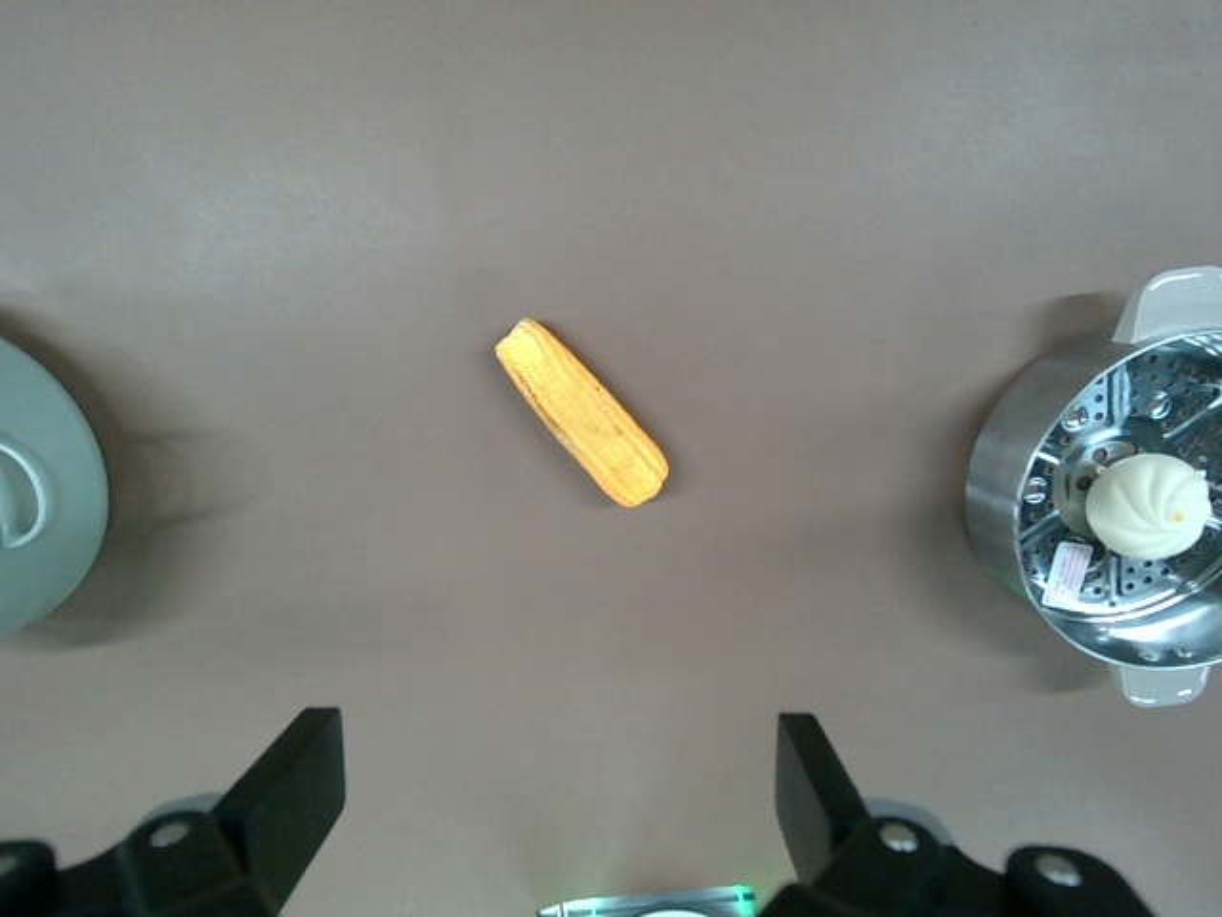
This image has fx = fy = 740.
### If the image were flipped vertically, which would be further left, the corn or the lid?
The lid.

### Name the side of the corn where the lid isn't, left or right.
Right.

